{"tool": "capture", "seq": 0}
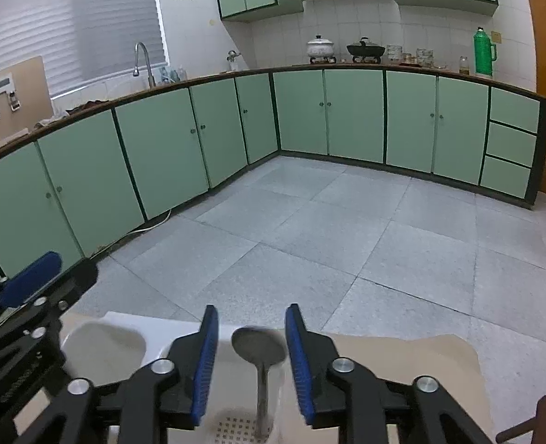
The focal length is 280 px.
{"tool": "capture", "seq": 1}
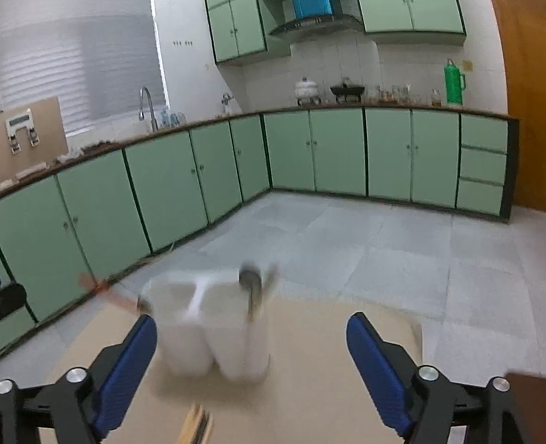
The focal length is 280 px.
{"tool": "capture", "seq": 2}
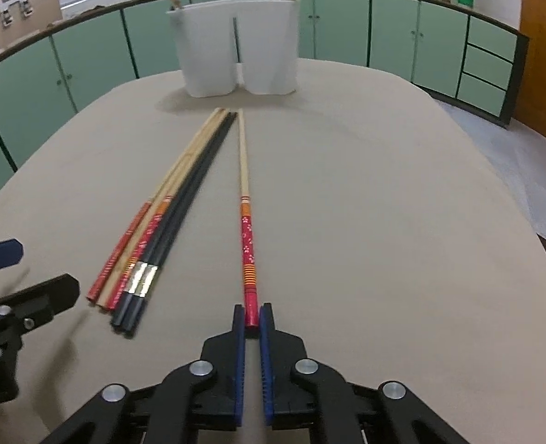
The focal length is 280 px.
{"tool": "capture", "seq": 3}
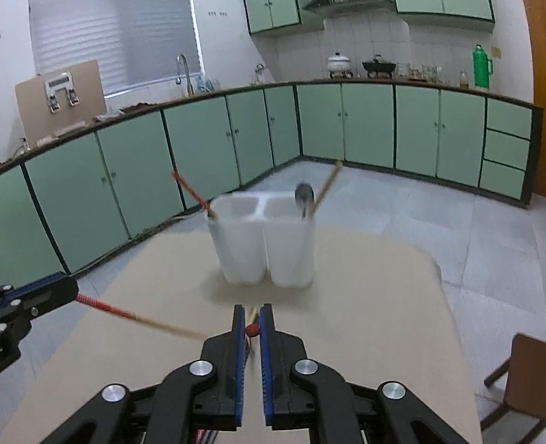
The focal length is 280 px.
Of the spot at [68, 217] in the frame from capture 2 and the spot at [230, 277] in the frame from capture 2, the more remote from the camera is the spot at [68, 217] in the frame from capture 2.
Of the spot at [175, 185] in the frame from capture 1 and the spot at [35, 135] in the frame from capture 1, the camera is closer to the spot at [35, 135] in the frame from capture 1.
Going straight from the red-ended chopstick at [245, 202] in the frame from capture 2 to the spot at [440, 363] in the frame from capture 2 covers 143 mm.
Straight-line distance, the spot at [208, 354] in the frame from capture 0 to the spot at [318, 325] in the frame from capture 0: 879 mm.
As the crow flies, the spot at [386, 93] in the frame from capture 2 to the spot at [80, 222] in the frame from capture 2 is 374 mm.
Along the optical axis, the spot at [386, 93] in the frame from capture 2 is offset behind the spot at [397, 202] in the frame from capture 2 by 151 mm.
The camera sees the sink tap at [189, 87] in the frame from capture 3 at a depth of 2055 mm.
